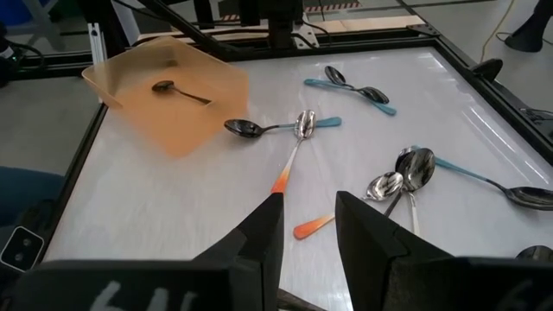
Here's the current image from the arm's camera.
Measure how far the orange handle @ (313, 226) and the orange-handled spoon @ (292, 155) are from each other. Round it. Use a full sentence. distance from the orange handle @ (313, 226) to the orange-handled spoon @ (292, 155) is roughly 12 cm
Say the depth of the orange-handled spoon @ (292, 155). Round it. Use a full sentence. The distance from the camera to the orange-handled spoon @ (292, 155) is 44 cm.
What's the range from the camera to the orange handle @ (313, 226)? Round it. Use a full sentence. From where the picture was taken, the orange handle @ (313, 226) is about 36 cm away.
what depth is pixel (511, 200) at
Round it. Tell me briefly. Judging by eye, pixel (511, 200) is 38 cm from the camera.
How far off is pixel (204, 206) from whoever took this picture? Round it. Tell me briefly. The range from the camera to pixel (204, 206) is 39 cm.
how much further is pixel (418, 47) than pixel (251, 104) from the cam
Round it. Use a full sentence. In this image, pixel (418, 47) is behind pixel (251, 104) by roughly 13 cm.
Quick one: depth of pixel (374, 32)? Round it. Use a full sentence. From the viewpoint of this photo, pixel (374, 32) is 69 cm away.
